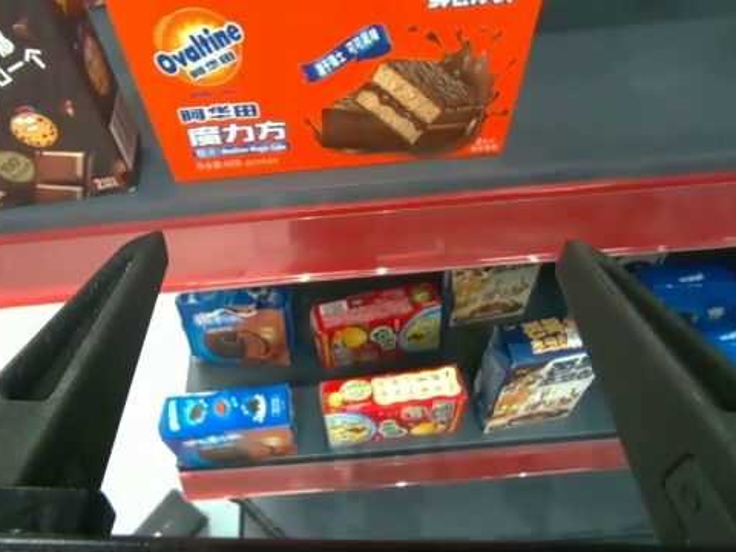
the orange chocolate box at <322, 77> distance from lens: 0.20 m.
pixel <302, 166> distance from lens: 0.24 m.
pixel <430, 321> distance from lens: 0.58 m.
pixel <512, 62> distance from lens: 0.21 m.
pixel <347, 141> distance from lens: 0.23 m.
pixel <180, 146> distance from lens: 0.22 m.
